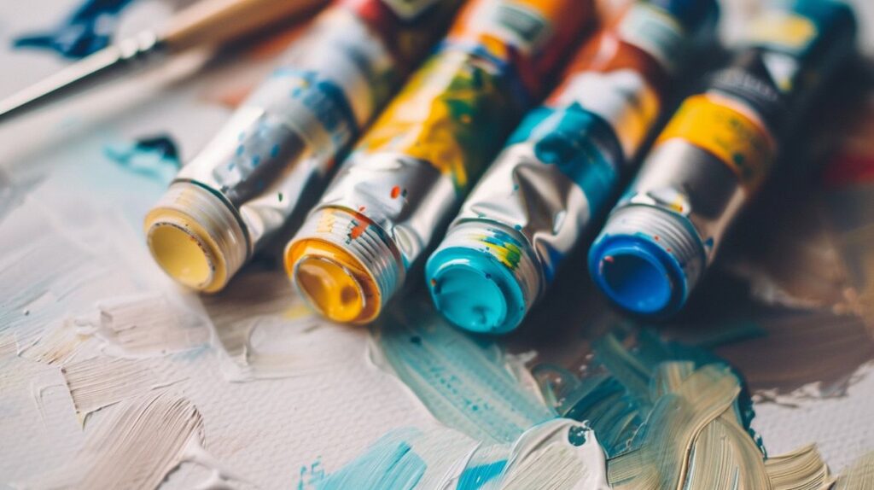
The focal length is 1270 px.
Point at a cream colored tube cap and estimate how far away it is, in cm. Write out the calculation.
Pixel: (195, 237)
Edges: (165, 194), (227, 281)
Span in the image = sqrt((227 - 165)^2 + (281 - 194)^2) = 107 px
Actual span ≈ 1.4 cm
Distance from the camera = focal length * actual span / span in the image = 1270 * 1.4 / 107 = 16.6 cm
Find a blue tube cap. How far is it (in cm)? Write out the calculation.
Pixel: (638, 274)
Edges: (591, 247), (684, 302)
Span in the image = sqrt((684 - 591)^2 + (302 - 247)^2) = 108 px
Actual span ≈ 1.4 cm
Distance from the camera = focal length * actual span / span in the image = 1270 * 1.4 / 108 = 16.5 cm
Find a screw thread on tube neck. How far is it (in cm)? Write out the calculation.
Pixel: (343, 265)
Edges: (303, 224), (384, 306)
Span in the image = sqrt((384 - 303)^2 + (306 - 224)^2) = 115 px
Actual span ≈ 1.4 cm
Distance from the camera = focal length * actual span / span in the image = 1270 * 1.4 / 115 = 15.5 cm
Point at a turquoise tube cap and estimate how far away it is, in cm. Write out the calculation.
Pixel: (483, 277)
Edges: (444, 238), (524, 316)
Span in the image = sqrt((524 - 444)^2 + (316 - 238)^2) = 112 px
Actual span ≈ 1.4 cm
Distance from the camera = focal length * actual span / span in the image = 1270 * 1.4 / 112 = 15.9 cm
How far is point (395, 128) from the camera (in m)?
0.171
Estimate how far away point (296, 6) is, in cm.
20.3
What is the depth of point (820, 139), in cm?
19.0
